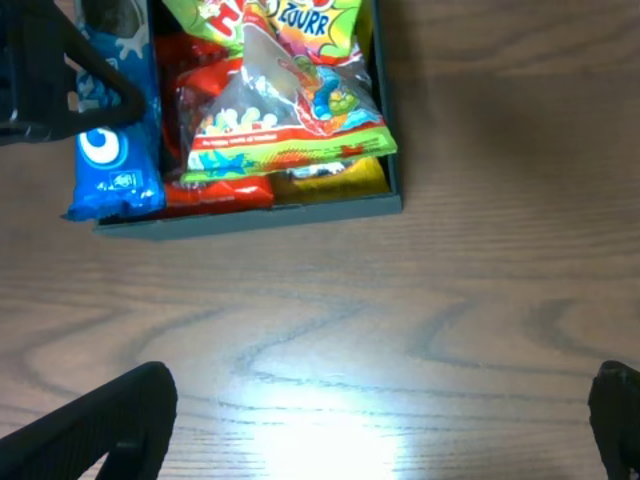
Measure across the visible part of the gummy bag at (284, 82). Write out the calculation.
Actual size ≈ 13.1 cm
Edge pixels: (180, 98), (363, 70)
Apparent size = √((363 - 180)² + (98 - 70)²) = 185 px
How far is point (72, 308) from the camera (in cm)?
35.3
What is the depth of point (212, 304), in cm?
34.6
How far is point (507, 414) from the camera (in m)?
0.33
